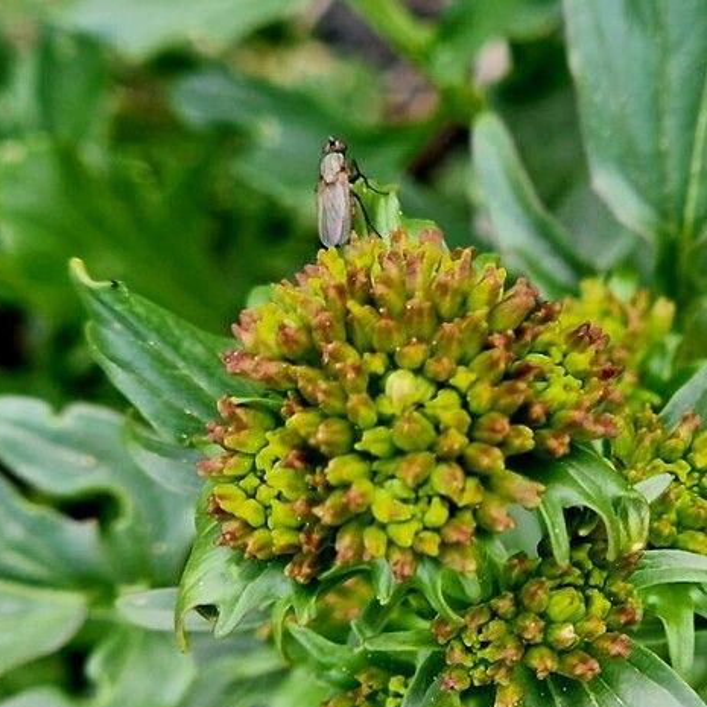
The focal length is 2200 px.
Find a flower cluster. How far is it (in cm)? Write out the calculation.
Position in the image: (399, 408)
Edges: (210, 496), (593, 326)
Size in the image = √((593 - 210)² + (496 - 326)²) = 419 px
Real size ≈ 2.6 cm
Depth = focal length · real size / size in the image = 2200 · 2.6 / 419 = 13.7 cm
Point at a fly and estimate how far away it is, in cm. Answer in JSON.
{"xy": [338, 193], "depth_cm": 14.6}
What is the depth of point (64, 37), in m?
0.234
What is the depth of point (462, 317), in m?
0.135
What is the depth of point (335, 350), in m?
0.134
